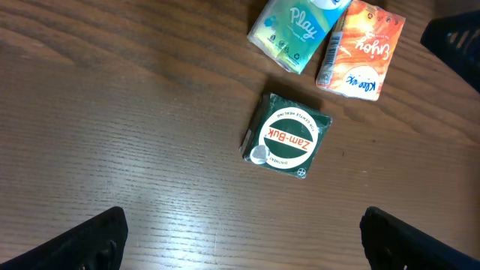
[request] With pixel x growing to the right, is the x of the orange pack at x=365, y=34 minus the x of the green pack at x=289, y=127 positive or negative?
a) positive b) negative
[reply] a) positive
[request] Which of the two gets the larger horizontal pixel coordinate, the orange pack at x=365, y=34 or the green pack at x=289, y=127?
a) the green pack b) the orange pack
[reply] b) the orange pack
